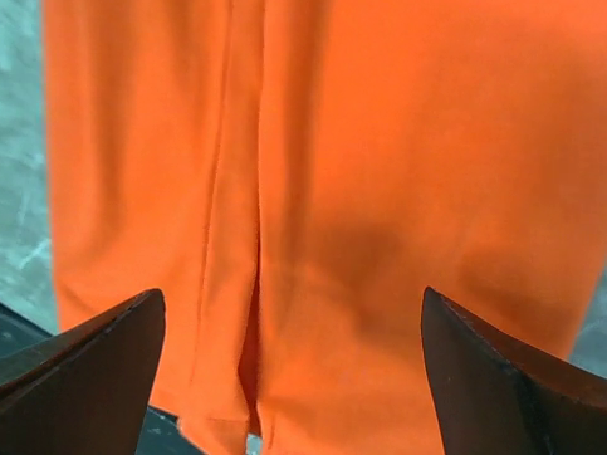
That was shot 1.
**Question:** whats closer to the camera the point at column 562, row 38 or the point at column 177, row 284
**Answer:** The point at column 562, row 38.

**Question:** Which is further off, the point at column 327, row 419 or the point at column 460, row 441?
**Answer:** The point at column 327, row 419.

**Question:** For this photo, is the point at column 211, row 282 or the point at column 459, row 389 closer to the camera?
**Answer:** The point at column 459, row 389.

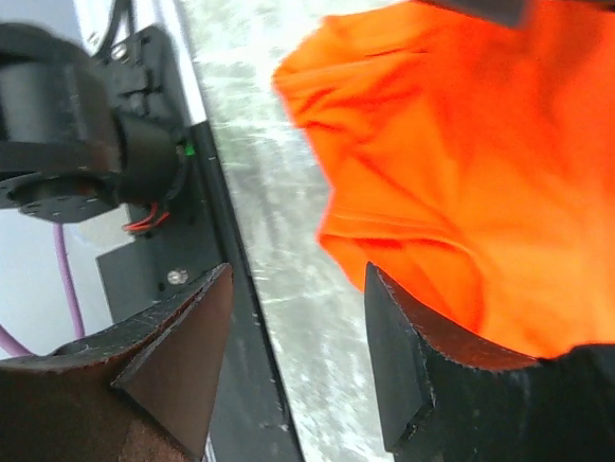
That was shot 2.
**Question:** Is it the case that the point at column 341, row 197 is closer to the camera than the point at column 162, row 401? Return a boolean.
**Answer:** False

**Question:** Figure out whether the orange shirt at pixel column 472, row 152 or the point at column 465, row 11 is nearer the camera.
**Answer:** The point at column 465, row 11.

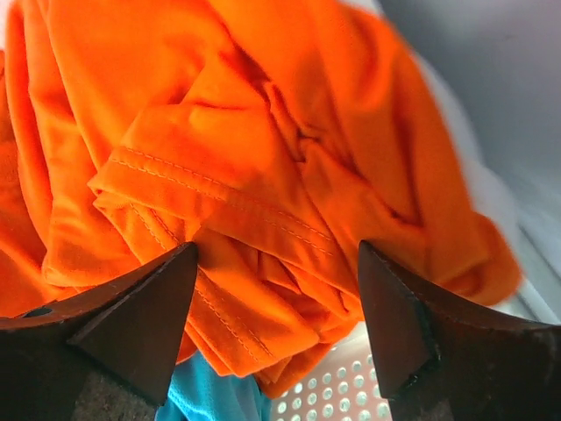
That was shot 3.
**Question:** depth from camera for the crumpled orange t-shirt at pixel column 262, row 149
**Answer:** 13.7 cm.

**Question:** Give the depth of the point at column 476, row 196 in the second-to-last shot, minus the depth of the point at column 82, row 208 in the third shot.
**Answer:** 8.7 cm.

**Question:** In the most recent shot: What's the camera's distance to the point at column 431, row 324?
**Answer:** 7.1 cm.

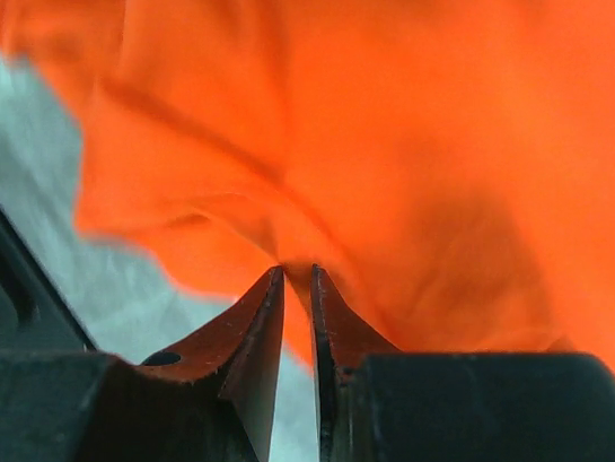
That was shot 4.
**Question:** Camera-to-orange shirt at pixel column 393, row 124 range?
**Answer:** 13.7 cm.

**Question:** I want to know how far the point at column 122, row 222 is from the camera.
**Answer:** 14.8 cm.

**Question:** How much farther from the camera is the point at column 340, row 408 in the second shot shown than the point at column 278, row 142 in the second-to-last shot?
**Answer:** 14.2 cm.

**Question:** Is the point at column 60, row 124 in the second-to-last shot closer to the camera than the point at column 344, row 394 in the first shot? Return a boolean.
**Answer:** True

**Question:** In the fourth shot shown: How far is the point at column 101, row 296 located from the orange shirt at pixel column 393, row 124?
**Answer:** 15.5 cm.

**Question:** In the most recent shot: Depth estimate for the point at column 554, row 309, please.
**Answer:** 13.0 cm.

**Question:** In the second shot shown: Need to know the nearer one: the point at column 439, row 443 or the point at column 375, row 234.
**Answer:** The point at column 439, row 443.

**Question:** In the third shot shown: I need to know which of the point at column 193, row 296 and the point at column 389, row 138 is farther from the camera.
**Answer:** The point at column 193, row 296.

